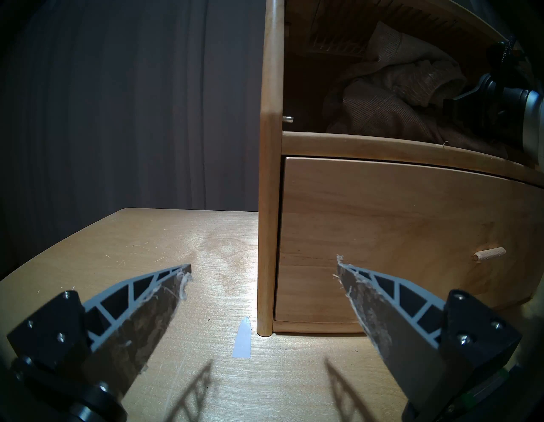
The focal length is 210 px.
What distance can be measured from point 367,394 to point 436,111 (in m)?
0.327

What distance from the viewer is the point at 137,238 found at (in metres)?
0.365

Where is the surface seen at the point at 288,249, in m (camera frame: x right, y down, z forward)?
(0.015, 0.029, 0.154)

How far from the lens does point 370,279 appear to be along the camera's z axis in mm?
80

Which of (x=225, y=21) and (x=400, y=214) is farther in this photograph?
(x=225, y=21)

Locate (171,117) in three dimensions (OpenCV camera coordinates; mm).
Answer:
(-362, -343, 722)

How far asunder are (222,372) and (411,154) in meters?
0.217

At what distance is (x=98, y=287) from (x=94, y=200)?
871 millimetres

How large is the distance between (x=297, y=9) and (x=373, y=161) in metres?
0.212

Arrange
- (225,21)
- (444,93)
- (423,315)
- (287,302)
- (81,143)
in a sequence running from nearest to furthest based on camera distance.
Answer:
1. (423,315)
2. (287,302)
3. (444,93)
4. (225,21)
5. (81,143)

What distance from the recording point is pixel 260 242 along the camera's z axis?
0.152 m

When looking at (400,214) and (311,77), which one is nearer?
(400,214)

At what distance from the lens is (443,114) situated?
0.767ft

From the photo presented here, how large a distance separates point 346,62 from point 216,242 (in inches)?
15.18

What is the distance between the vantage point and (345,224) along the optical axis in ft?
0.483

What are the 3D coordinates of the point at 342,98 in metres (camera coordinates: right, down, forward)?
(0.097, -0.149, 0.262)

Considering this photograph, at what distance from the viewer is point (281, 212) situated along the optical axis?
149 millimetres

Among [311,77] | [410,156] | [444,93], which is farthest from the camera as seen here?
[311,77]

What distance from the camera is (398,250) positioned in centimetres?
15.2

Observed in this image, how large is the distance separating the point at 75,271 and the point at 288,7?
17.40 inches

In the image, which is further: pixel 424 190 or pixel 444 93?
pixel 444 93

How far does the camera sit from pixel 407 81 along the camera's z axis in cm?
20.5

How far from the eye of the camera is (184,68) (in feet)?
2.203
